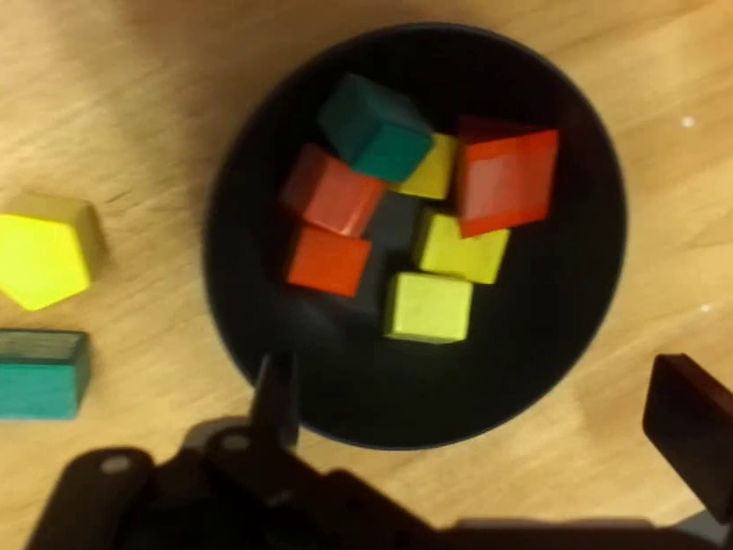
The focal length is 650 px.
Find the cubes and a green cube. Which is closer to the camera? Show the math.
Cubes: pixel (465, 250), depth ≈ 29.6 cm
Green cube: pixel (376, 128), depth ≈ 24.5 cm
Compare the depths: 24.5 < 29.6
Answer: green cube
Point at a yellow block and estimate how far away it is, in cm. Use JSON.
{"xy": [32, 262], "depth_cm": 24.9}
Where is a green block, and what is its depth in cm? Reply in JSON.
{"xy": [27, 386], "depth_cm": 27.1}
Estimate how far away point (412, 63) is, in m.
0.259
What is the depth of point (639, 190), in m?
0.331
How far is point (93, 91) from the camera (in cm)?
26.7
